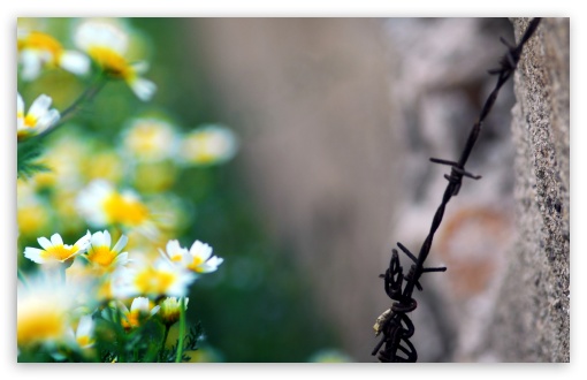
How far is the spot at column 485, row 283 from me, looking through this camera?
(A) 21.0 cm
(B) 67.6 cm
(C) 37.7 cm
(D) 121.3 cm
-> B
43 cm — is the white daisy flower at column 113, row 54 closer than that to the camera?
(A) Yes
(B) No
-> B
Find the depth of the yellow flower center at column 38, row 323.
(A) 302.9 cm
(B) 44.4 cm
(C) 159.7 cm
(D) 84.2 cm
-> B
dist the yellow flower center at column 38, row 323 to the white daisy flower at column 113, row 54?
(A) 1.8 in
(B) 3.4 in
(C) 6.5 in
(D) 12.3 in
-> C
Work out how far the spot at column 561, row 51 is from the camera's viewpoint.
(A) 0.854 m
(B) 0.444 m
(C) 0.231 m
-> B
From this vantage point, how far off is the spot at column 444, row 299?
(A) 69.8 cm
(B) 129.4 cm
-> A
